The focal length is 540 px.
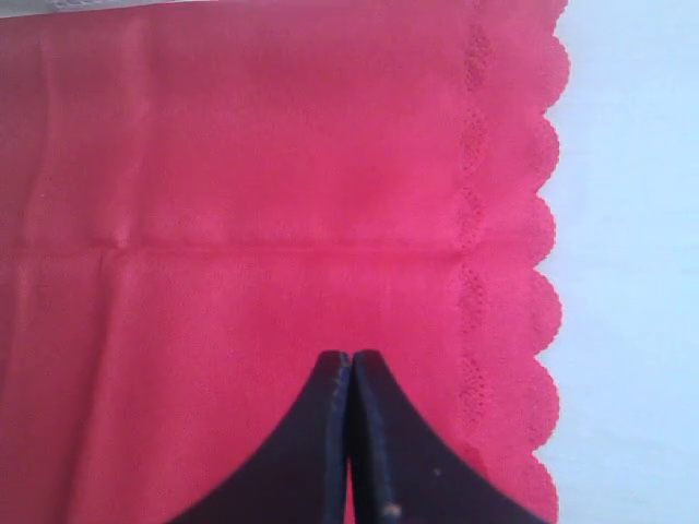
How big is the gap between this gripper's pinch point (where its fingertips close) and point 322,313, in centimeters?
12.4

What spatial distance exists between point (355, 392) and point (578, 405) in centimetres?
16.5

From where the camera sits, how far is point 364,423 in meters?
0.09

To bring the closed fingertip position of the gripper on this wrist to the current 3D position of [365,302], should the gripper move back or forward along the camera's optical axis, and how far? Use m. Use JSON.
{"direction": "forward", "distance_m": 0.120}

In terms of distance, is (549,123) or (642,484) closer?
(642,484)

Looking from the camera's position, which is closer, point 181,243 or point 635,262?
point 635,262

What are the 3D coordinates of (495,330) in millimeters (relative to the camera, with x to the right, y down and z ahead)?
(63, 38, 230)

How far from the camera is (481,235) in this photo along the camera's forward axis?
0.24m

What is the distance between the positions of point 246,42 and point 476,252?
158 millimetres

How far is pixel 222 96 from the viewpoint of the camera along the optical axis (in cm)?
28.0

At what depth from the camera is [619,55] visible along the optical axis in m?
0.25

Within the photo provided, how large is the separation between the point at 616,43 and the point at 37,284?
307 mm

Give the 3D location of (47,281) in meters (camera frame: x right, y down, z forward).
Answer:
(-0.152, 0.020, 0.276)

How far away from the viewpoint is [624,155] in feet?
0.80

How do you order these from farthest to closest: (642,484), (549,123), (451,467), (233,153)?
(233,153) → (549,123) → (642,484) → (451,467)

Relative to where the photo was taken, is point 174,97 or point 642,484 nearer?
point 642,484

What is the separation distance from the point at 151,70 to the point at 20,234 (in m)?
0.11

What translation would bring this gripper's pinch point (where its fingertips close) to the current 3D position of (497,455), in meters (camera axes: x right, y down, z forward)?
(0.059, 0.053, 0.099)

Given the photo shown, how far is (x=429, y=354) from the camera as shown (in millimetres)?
230

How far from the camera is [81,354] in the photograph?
26.4 centimetres

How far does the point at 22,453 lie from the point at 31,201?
12.7cm

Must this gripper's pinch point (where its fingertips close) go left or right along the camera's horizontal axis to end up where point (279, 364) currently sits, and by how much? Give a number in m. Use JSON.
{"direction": "left", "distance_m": 0.032}

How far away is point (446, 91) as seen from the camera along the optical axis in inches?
9.99

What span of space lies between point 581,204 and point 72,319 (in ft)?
0.81

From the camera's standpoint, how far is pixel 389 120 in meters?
0.26

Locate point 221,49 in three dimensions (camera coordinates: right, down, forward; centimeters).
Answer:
(-6.6, -10.0, 28.2)

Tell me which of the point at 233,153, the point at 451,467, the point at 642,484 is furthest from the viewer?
the point at 233,153
